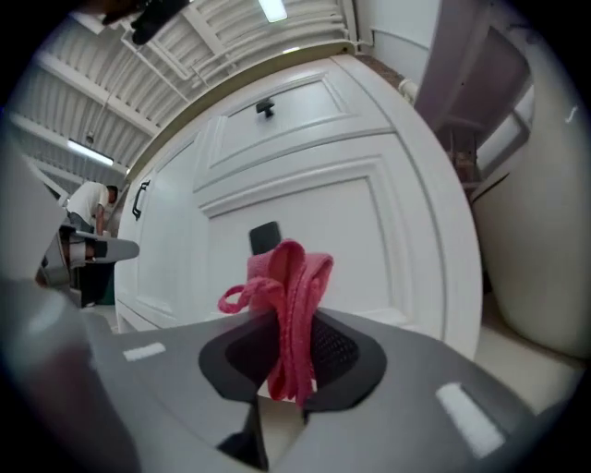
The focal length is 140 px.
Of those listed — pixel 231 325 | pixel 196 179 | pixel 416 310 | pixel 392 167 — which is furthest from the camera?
pixel 196 179

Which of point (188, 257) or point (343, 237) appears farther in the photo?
point (188, 257)

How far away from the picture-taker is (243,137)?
187 millimetres

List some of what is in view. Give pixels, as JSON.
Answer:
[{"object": "knob", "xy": [265, 106]}]

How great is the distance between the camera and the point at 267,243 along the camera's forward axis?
138 millimetres

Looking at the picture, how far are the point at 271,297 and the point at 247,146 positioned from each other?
19.8cm

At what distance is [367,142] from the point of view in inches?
4.92

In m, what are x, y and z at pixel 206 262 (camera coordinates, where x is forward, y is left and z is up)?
(0.160, 0.117, -0.033)

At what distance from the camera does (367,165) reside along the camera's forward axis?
12.2cm

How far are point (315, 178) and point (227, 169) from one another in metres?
0.129

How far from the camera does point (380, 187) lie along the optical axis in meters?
0.116

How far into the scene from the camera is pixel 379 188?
0.382 ft

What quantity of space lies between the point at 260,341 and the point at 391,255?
0.119 meters

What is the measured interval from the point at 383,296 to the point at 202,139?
394 mm

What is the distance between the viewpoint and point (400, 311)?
0.097 m

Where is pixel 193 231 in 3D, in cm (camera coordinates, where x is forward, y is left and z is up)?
(17.5, 15.0, 0.8)

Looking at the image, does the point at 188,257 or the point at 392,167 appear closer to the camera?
the point at 392,167

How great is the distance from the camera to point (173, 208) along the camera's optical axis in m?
0.209
